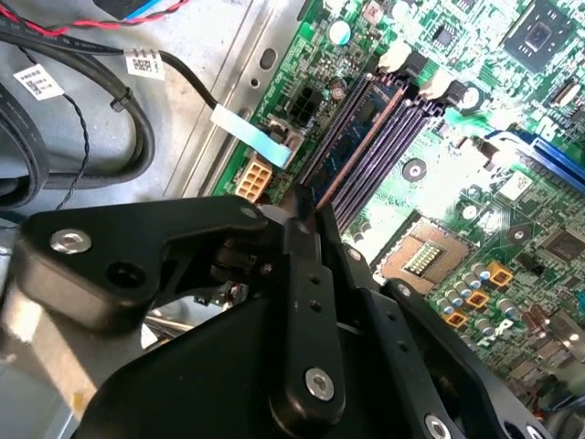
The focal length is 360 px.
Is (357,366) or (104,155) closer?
(357,366)

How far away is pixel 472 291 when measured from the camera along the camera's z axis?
20.8 cm

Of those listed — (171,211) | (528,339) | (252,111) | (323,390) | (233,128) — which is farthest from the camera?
(528,339)

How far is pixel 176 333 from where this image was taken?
22.4 centimetres

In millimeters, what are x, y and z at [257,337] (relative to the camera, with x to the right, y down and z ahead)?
(-7, 25, 75)

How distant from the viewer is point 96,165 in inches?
7.17

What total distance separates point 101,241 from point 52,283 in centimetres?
1.2

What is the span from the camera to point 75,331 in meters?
0.063

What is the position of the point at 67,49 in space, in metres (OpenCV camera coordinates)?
(-0.084, -0.063, 0.134)

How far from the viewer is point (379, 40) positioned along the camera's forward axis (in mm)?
148

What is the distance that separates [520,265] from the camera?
208mm

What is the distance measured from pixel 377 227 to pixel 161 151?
118mm

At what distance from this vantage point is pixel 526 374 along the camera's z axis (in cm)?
24.7

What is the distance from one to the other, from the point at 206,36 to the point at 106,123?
0.210 feet

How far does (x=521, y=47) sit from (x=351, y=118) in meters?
0.077

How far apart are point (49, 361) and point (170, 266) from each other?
0.032 m

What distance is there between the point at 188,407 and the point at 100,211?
0.046 metres

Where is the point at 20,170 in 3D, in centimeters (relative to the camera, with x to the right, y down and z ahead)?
(-13.4, -2.4, 17.7)

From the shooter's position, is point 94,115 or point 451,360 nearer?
point 451,360

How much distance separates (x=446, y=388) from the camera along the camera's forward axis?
0.092 meters

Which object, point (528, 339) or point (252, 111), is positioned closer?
point (252, 111)

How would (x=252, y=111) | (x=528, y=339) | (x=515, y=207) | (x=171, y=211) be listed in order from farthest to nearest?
(x=528, y=339)
(x=515, y=207)
(x=252, y=111)
(x=171, y=211)

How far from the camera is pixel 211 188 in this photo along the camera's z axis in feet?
0.594
